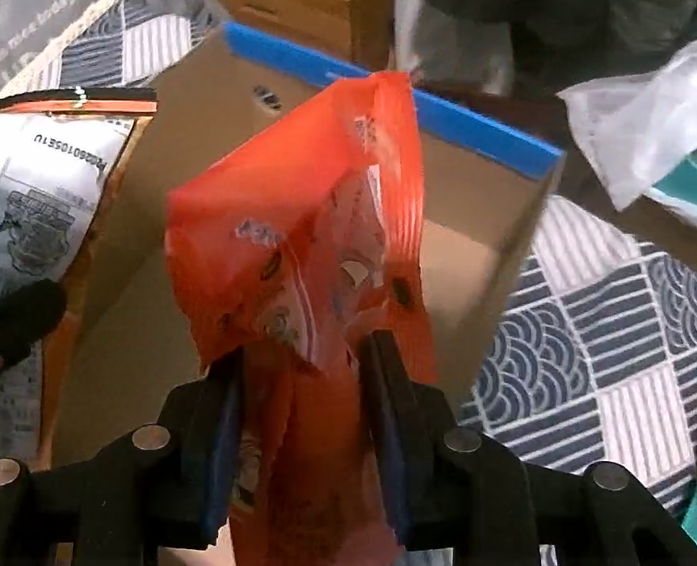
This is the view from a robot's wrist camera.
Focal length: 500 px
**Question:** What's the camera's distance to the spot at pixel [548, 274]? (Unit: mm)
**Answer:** around 314 millimeters

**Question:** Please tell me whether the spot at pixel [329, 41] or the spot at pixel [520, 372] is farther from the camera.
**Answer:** the spot at pixel [329, 41]

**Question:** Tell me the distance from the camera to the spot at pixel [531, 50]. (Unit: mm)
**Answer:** around 660 millimeters

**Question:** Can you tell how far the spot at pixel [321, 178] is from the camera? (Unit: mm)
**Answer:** around 111 millimeters

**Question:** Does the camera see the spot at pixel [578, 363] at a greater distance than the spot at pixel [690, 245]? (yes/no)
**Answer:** no

